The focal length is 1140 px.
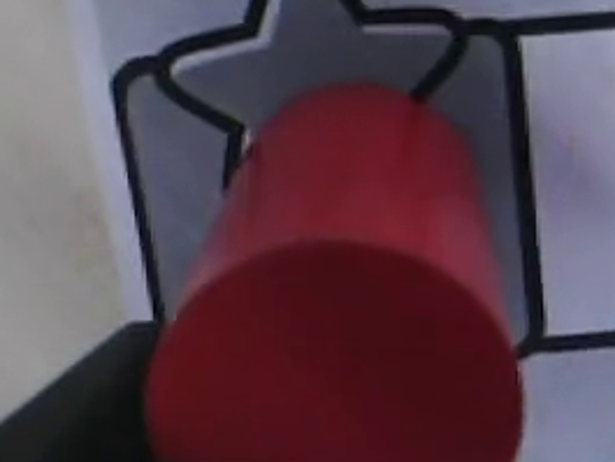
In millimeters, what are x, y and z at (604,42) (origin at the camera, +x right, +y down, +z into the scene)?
(38, -24, 144)

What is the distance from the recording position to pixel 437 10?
144mm

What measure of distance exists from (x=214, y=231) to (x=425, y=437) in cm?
3.0

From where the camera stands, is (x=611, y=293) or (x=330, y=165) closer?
(x=330, y=165)

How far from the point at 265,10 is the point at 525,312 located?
0.179ft

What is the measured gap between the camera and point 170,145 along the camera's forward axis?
152 mm

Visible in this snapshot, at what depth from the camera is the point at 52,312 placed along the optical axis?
0.16m

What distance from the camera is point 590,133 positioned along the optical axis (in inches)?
5.85

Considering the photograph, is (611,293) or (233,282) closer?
(233,282)

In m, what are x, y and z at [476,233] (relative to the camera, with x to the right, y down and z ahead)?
(0.017, 0.000, 0.116)

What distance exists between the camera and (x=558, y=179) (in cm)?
15.1

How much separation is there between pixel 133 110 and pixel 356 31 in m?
0.03

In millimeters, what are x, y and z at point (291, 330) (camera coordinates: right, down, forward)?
(-1, 8, 99)

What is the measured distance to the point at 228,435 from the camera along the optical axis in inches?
4.02

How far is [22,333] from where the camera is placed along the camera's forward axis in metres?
0.16

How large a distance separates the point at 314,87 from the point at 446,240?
0.165ft

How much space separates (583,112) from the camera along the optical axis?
0.15 m

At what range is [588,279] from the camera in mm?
156

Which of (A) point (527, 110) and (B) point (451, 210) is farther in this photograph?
(A) point (527, 110)
